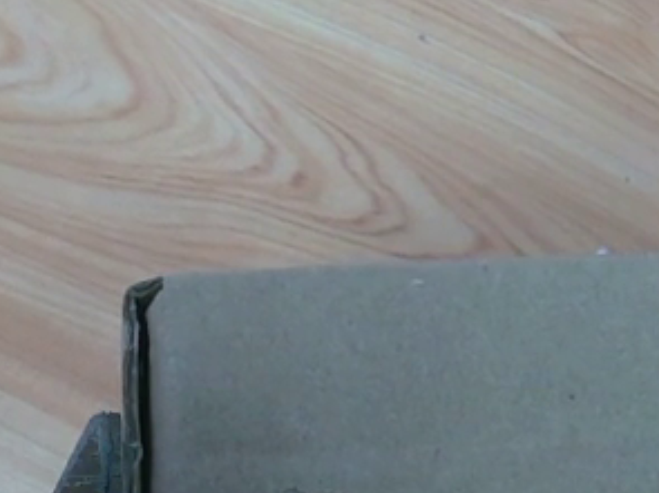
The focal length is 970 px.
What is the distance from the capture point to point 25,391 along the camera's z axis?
208 mm

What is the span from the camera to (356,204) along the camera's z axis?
9.34 inches

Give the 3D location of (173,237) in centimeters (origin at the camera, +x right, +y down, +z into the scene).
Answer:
(-3.7, -0.2, 22.6)

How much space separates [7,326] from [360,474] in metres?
0.15

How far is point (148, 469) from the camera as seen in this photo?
0.08 meters

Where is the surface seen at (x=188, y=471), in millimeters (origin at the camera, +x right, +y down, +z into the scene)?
(-12, 19, 81)

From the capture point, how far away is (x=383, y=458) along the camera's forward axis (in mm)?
85

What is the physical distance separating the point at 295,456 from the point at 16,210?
0.513 ft

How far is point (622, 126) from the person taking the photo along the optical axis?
0.26 m

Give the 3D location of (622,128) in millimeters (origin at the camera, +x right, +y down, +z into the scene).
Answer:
(70, -29, 258)

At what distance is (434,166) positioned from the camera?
244 mm

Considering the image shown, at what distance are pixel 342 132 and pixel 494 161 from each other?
38mm

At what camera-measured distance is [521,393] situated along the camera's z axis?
0.292 ft

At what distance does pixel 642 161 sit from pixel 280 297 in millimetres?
186

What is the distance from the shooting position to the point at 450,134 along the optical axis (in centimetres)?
24.8

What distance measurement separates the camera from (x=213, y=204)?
23.0cm
